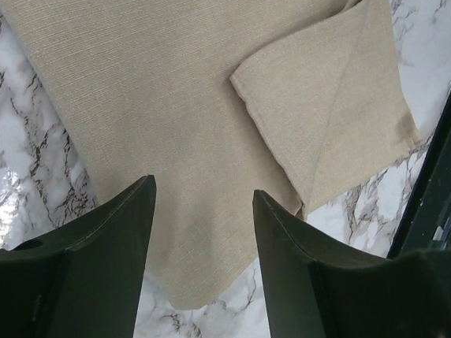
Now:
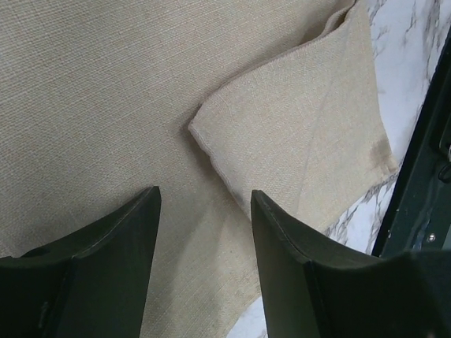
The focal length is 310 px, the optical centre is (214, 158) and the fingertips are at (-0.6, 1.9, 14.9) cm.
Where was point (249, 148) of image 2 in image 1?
[277, 103]
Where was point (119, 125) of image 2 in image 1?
[178, 73]
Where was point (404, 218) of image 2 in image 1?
[437, 189]
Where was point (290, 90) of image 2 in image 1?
[314, 59]
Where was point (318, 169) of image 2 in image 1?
[342, 133]
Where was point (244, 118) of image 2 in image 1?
[274, 78]
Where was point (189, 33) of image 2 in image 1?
[234, 8]
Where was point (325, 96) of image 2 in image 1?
[345, 67]
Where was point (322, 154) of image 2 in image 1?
[345, 120]
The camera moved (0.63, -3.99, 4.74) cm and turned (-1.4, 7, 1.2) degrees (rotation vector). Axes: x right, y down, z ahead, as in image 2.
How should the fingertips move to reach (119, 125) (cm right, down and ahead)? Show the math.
Match in image 1: (178, 73)
Lens distortion: small
Without the rotation = (178, 73) rotated by (1.4, -7, -1.2) degrees = (137, 64)
Shift in y = 64 - 125 = -61 px
Pixels from centre = 64 - 158 = -94 px
Depth = (focal length * move down - pixels from centre * move ahead) / shift = (310 * (-3.99) - (-94) * 4.74) / (-61) = (-1236.9 - (-445.56)) / (-61) = -791.34 / (-61) = 13.0 cm
Right of the camera = (x - centre x) * depth / focal length = (119 - 214) * 13.0 / 310 = -4.0 cm
Down from the camera = (y - centre y) * depth / focal length = (125 - 158) * 13.0 / 310 = -1.4 cm
Offset = (right, down, depth) - fingertips = (-4.0, -1.4, 13.0) - (-0.6, 1.9, 14.9) = (-3.4, -3.3, -1.9) cm
Would the fingertips close on that exact spot? no
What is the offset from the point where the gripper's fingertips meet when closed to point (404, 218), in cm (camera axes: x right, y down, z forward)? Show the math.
Match in image 1: (437, 189)
Lens distortion: small
Without the rotation = (437, 189) rotated by (1.4, -7, -1.2) degrees = (384, 175)
Shift in y = 175 - 218 = -43 px
Pixels from centre = 175 - 158 = 17 px
Depth = (focal length * move down - pixels from centre * move ahead) / shift = (310 * (-3.99) - 17 * 4.74) / (-43) = (-1236.9 - 80.58) / (-43) = -1317.48 / (-43) = 30.6 cm
Right of the camera ~ 19.0 cm
Down from the camera ~ 6.1 cm
Offset = (right, down, depth) - fingertips = (19.0, 6.1, 30.6) - (-0.6, 1.9, 14.9) = (19.6, 4.2, 15.7) cm
Would the fingertips close on that exact spot? no
